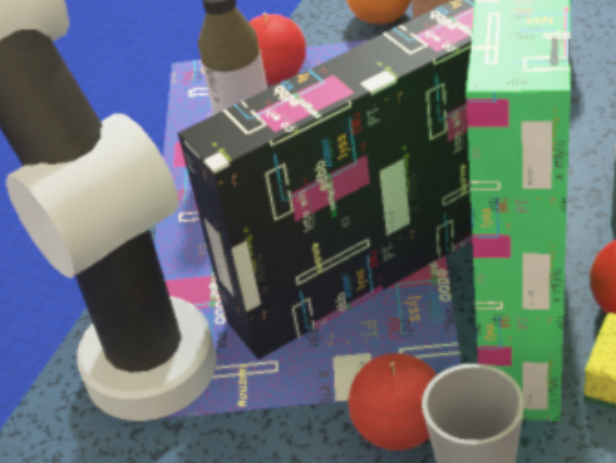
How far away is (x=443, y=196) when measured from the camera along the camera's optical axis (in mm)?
982

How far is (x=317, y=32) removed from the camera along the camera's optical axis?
4.243 ft

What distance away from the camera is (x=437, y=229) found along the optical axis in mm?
1002

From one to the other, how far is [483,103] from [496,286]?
0.153 m

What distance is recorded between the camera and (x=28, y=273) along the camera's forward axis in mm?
2028

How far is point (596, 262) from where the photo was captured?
3.071 ft

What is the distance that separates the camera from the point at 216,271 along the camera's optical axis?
95.5 centimetres

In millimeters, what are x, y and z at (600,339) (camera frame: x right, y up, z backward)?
(217, -80, -896)

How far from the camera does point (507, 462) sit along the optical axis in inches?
31.50

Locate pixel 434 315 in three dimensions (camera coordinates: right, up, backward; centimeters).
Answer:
(10.2, -6.8, -98.1)

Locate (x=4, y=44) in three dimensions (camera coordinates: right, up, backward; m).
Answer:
(-0.200, 0.123, -0.799)

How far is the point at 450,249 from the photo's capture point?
1.027 m

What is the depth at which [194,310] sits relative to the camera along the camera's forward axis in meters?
0.971

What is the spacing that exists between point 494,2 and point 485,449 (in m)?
0.282
